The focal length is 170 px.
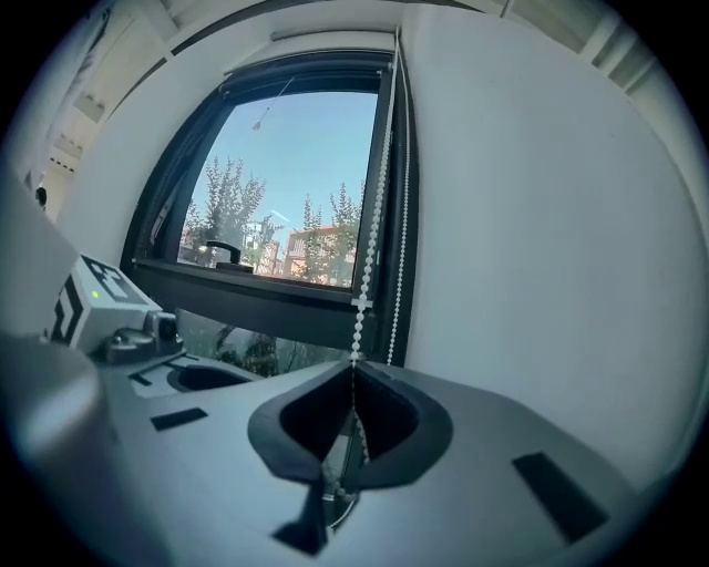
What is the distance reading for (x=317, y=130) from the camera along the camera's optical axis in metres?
0.39

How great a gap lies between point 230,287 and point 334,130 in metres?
0.49

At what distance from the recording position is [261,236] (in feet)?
1.25

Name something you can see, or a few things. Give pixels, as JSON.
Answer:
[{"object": "window", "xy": [278, 178]}]

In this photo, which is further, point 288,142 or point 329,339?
point 288,142

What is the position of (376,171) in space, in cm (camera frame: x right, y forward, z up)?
(3.8, 27.5, 20.4)

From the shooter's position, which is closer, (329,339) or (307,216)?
(329,339)

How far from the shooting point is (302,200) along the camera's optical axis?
0.38 meters

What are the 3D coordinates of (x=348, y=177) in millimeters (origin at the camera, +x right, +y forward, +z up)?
(-18, 379, 259)

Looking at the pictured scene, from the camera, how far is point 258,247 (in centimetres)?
38.0

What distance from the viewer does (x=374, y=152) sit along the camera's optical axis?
282mm

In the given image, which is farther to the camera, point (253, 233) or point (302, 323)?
point (253, 233)

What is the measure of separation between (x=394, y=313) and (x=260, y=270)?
333 millimetres

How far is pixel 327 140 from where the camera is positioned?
1.260 feet

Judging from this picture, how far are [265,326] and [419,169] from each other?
369 mm

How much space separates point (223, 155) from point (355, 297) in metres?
0.65

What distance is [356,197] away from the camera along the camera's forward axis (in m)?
0.38

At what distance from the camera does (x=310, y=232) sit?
0.38 metres
